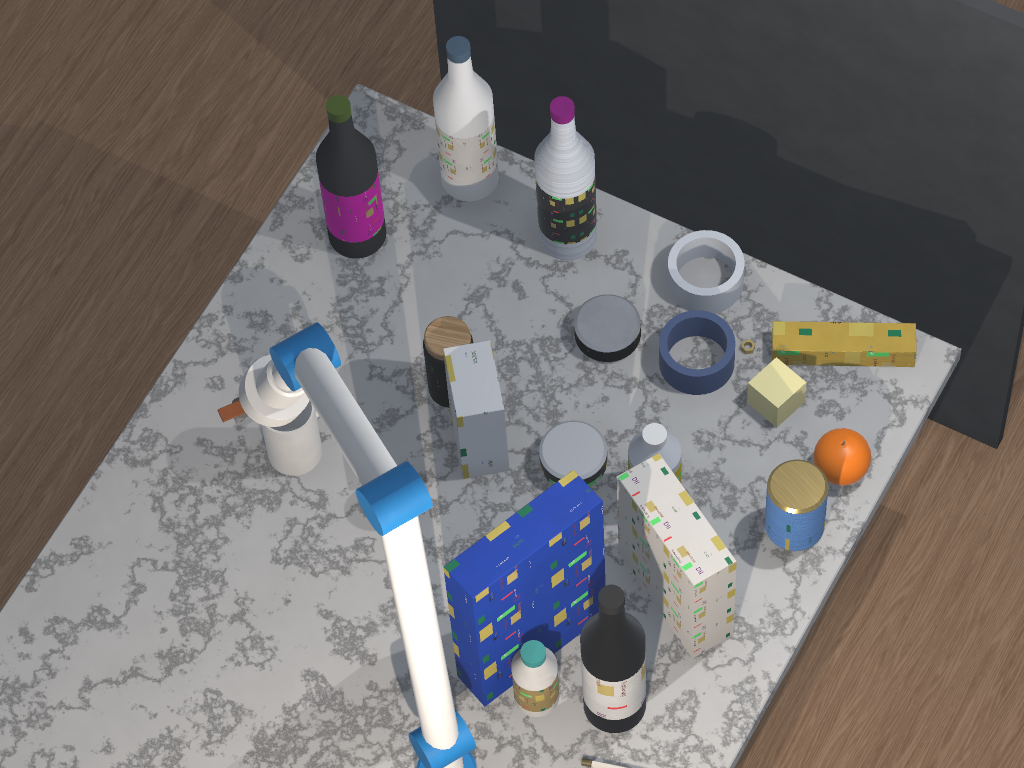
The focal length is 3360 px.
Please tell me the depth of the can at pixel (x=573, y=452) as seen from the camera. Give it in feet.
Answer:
Approximately 13.7 ft.
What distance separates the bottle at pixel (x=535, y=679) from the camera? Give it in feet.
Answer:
Approximately 13.0 ft.
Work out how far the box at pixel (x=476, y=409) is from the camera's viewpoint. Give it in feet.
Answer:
Approximately 13.4 ft.
